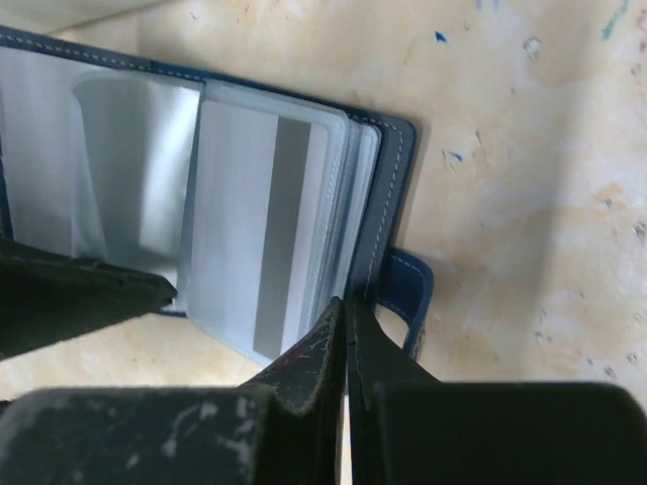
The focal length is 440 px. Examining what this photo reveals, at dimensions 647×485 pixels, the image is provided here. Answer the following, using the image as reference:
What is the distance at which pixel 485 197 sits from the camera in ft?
0.416

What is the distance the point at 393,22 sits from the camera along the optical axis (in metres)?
0.129

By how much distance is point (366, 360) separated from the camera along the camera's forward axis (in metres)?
0.089

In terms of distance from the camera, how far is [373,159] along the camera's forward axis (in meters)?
0.133

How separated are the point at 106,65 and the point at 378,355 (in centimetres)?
13.6

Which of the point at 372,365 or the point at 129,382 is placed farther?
the point at 129,382

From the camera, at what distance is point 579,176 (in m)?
0.113

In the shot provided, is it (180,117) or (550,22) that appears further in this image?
(180,117)

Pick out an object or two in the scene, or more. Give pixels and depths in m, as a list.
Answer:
- pale credit card (256, 232): 0.154 m

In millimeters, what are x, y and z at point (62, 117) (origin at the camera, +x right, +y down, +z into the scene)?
(-90, -43, 159)

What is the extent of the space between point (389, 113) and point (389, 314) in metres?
0.067

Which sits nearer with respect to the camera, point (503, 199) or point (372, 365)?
point (372, 365)

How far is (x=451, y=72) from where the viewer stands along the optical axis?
12.4 centimetres

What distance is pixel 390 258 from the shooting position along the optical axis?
143 mm

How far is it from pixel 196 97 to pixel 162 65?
2.1cm

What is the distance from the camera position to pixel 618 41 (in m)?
0.102

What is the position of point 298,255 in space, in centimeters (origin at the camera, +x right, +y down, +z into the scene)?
(-0.8, 0.4, 14.8)

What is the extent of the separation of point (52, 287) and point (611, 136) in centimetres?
18.2
